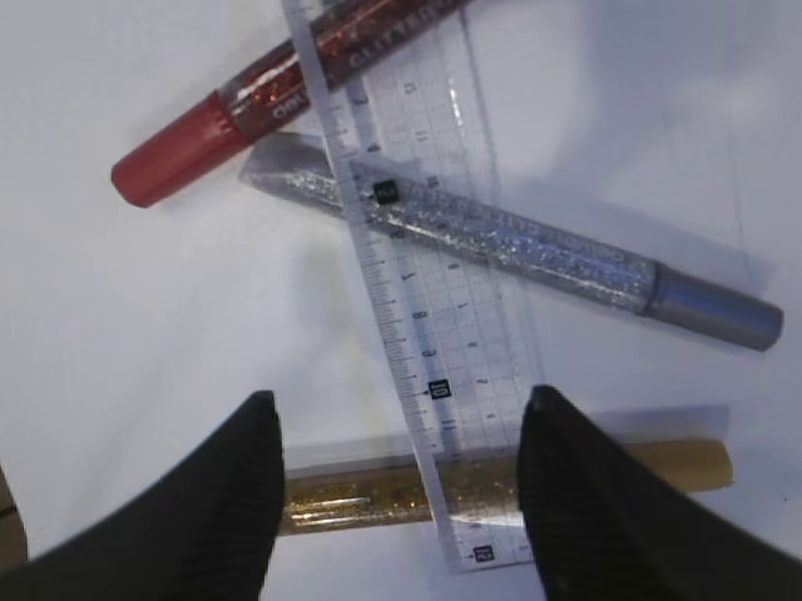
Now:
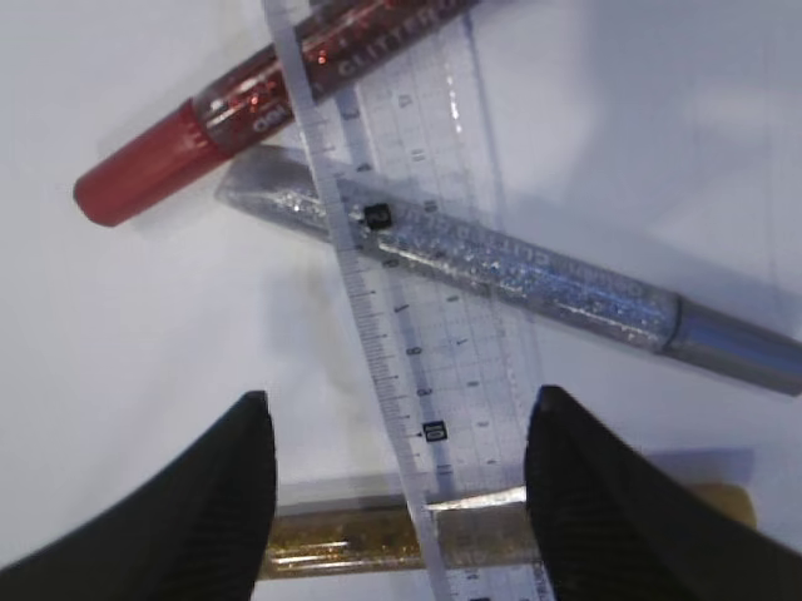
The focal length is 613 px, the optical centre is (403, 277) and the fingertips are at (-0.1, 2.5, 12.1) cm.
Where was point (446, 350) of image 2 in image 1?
[449, 314]
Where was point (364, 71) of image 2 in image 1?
[371, 63]
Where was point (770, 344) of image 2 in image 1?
[740, 305]
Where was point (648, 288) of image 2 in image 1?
[629, 255]
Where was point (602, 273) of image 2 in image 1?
[586, 242]
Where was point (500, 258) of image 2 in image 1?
[496, 229]
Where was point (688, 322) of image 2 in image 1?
[666, 285]
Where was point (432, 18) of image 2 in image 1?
[432, 14]
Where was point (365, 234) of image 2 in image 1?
[374, 209]
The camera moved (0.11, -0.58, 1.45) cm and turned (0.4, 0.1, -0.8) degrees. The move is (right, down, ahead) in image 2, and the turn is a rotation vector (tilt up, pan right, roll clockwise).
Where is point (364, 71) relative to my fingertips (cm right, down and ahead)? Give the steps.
In image 1: (371, 63)
Lens distortion: small
Corrected for the turn = (371, 63) rotated by (-0.4, -0.1, 0.8) degrees = (373, 67)
Shift in x = 373 - 364 = 9 px, too small to triangulate
Estimated depth ≈ 12.0 cm
Right of the camera = (x - centre x) * depth / focal length = (364 - 403) * 12.0 / 613 = -0.8 cm
Down from the camera = (y - centre y) * depth / focal length = (71 - 277) * 12.0 / 613 = -4.0 cm
Offset = (right, down, depth) - fingertips = (-0.8, -4.0, 12.0) - (-0.1, 2.5, 12.1) = (-0.7, -6.5, -0.1) cm
Would closing now pinch that exact spot? no
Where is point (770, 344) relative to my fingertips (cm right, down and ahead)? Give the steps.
In image 1: (740, 305)
Lens distortion: small
Corrected for the turn = (740, 305) rotated by (-0.4, -0.1, 0.8) degrees = (738, 314)
Shift in x = 738 - 770 = -32 px
Pixels from centre = 738 - 403 = 335 px
Depth = (focal length * move right - pixels from centre * move ahead) / shift = (613 * 0.11 - 335 * 1.45) / (-32) = (67.43 - 485.75) / (-32) = -418.32 / (-32) = 13.1 cm
Right of the camera = (x - centre x) * depth / focal length = (770 - 403) * 13.1 / 613 = 7.8 cm
Down from the camera = (y - centre y) * depth / focal length = (344 - 277) * 13.1 / 613 = 1.4 cm
Offset = (right, down, depth) - fingertips = (7.8, 1.4, 13.1) - (-0.1, 2.5, 12.1) = (7.9, -1.1, 1.0) cm
Would closing now pinch that exact spot? no
